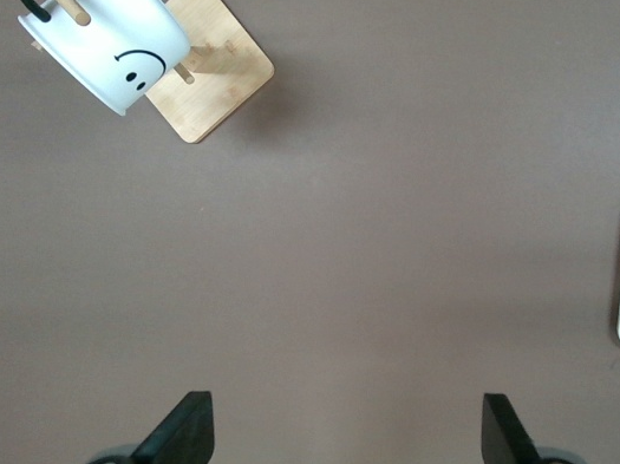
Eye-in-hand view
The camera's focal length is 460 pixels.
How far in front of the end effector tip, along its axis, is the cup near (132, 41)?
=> 0.202 metres ahead.
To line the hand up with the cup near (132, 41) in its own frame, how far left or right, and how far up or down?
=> It's 0.178 metres to the left and 0.201 metres up in the gripper's frame.
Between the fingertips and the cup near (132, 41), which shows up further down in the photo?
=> In the photo, the fingertips appear further down.
